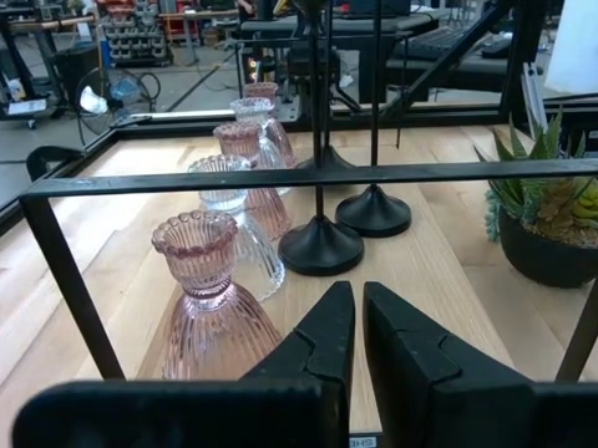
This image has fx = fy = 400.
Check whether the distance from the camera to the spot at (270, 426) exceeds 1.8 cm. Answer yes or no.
Yes.

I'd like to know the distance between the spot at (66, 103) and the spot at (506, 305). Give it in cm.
Around 381.5 cm.

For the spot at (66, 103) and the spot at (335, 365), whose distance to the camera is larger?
That's the spot at (66, 103).

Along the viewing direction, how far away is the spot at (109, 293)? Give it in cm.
The spot at (109, 293) sits about 38.0 cm away.

